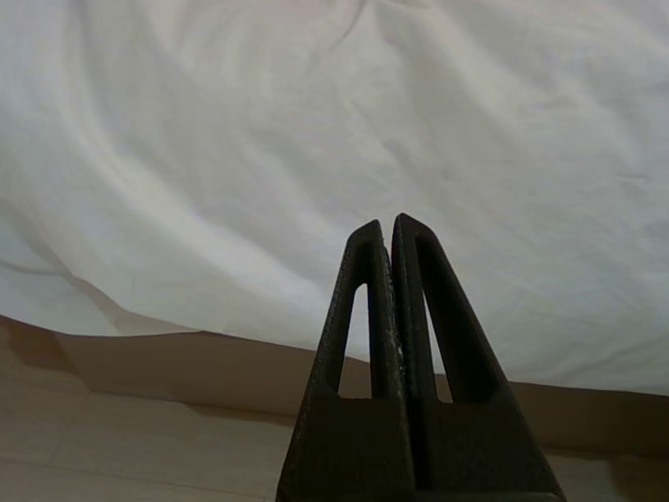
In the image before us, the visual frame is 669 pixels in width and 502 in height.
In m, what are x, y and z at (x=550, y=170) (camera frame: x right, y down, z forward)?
(0.146, -0.054, 0.356)

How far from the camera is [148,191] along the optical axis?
1.233 feet

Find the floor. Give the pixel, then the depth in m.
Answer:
(21, 442), 0.800 m

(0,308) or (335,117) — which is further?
(0,308)

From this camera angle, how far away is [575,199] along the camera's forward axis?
356 mm

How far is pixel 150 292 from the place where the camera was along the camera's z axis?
385 millimetres

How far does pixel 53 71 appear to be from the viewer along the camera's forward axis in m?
0.38

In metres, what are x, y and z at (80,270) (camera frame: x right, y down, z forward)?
(-0.184, 0.014, 0.387)

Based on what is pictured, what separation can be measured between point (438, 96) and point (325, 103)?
0.08 m

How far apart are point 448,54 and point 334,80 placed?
3.26 inches

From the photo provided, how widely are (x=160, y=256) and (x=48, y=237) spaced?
3.53 inches

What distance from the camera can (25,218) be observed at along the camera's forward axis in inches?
15.44

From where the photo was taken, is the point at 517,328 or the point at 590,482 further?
the point at 590,482

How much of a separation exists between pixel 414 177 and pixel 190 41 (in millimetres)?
190

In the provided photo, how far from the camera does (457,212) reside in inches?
14.66

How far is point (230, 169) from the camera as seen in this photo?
378 mm

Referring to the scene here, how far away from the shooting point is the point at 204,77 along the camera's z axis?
37.7 cm
